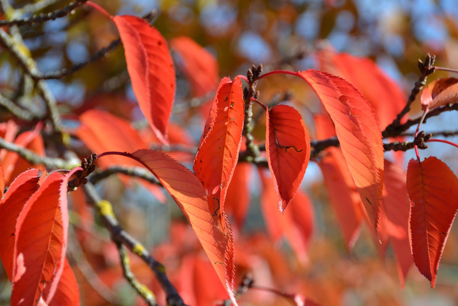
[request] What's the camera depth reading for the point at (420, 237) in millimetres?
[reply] 246
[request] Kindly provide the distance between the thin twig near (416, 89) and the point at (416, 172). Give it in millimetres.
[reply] 58
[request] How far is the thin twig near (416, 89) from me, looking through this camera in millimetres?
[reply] 279
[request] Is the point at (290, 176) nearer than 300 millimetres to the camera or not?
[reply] yes
